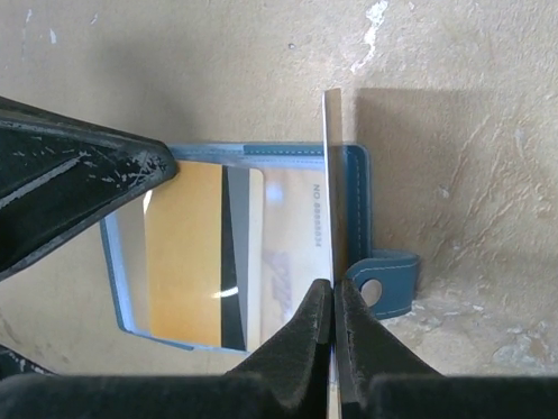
depth of the spot at pixel (154,39):
23.1 cm
the spot at pixel (505,128) depth:
14.7 cm
more remote of the spot at pixel (470,403) and the spot at pixel (15,243):
the spot at pixel (15,243)
true distance the spot at pixel (15,243) to the spot at pixel (30,174):
2.7 cm
viewer distance to the spot at pixel (30,174):
19.2 cm
the spot at pixel (98,301) or the spot at pixel (506,2) farther away:
the spot at pixel (98,301)
